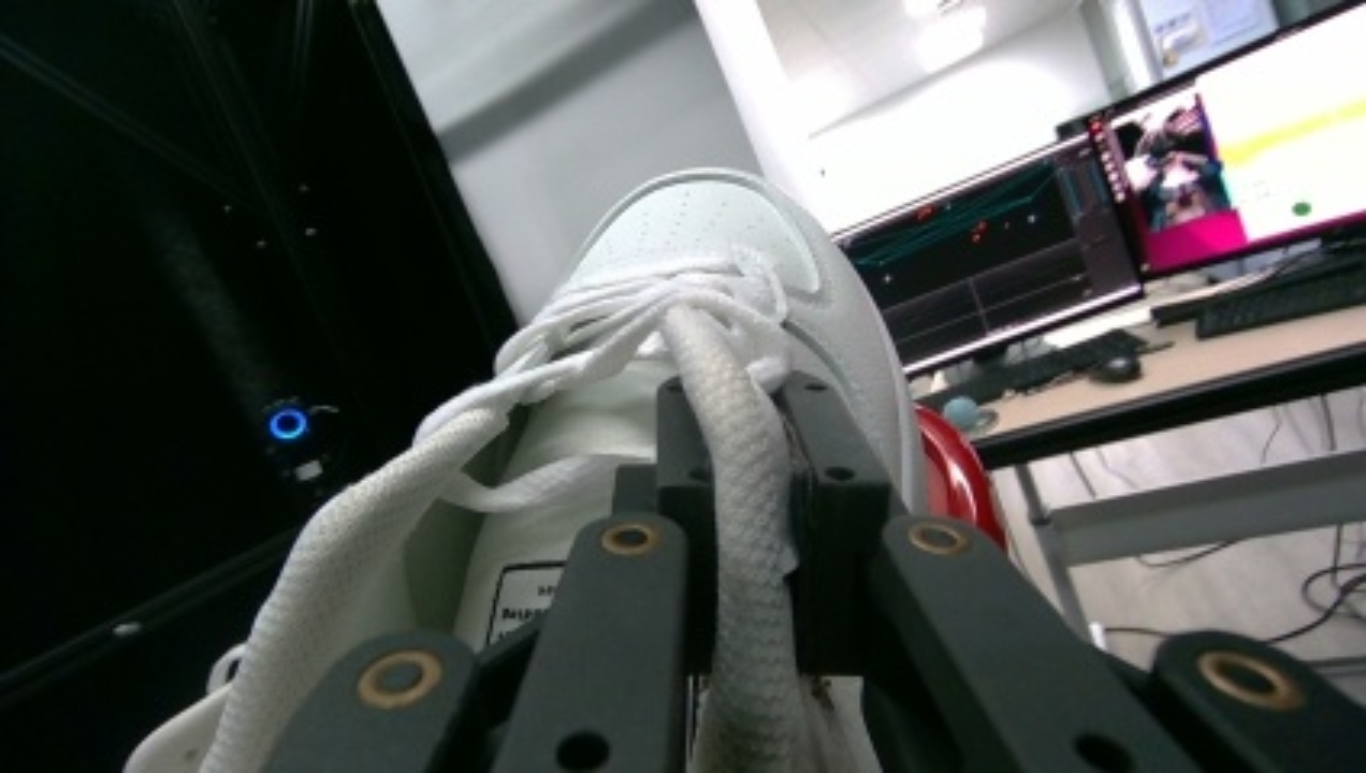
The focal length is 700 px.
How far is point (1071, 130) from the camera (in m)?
1.387
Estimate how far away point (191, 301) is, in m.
1.189
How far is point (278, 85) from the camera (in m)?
1.346
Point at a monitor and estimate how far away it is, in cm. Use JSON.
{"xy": [987, 262], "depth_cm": 145.3}
